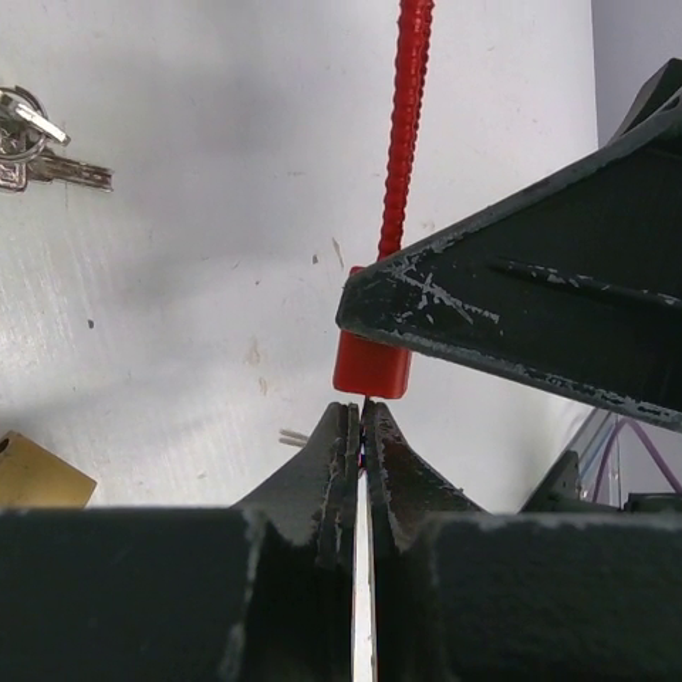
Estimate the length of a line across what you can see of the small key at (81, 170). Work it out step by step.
Physical span: about 2.3 cm
Edges: (27, 163), (112, 175)
Span in pixels = sqrt((112 - 27)^2 + (175 - 163)^2) = 86 px
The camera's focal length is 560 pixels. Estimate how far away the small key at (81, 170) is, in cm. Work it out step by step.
Distance = focal length * physical span / span in pixels = 560 * 2.3 / 86 = 15.0 cm
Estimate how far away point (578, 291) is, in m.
0.12
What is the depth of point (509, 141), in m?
0.41
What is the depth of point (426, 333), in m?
0.12
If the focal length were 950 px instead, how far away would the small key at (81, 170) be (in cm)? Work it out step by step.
Distance = focal length * physical span / span in pixels = 950 * 2.3 / 86 = 25.4 cm
